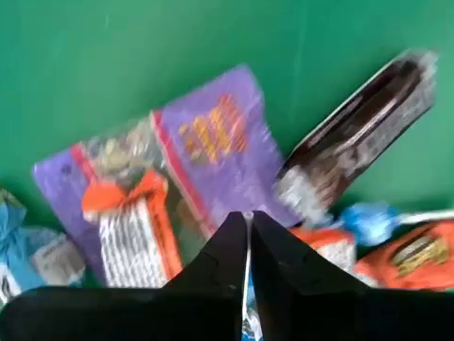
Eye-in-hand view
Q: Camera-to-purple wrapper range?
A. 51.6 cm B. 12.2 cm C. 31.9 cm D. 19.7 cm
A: B
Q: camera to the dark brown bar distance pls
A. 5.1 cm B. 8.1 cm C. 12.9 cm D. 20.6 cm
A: C
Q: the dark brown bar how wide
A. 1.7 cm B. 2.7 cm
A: B
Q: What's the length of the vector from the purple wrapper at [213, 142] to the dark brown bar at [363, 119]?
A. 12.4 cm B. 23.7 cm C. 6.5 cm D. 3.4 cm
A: C
